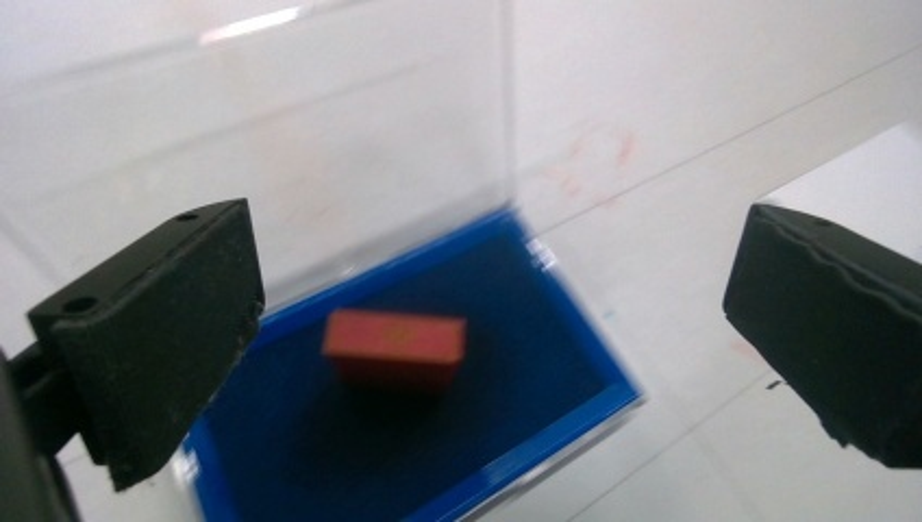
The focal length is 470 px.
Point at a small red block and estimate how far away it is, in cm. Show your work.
Location: (396, 346)
Endpoints: (322, 347), (463, 357)
Span in the image = √((463 - 322)² + (357 - 347)²) = 141 px
True span ≈ 3.4 cm
Depth = focal length · true span / span in the image = 470 · 3.4 / 141 = 11.3 cm
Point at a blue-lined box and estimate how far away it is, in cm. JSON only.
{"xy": [564, 433], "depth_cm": 14.8}
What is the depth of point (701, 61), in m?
0.256
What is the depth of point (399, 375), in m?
0.131
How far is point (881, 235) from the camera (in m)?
0.212
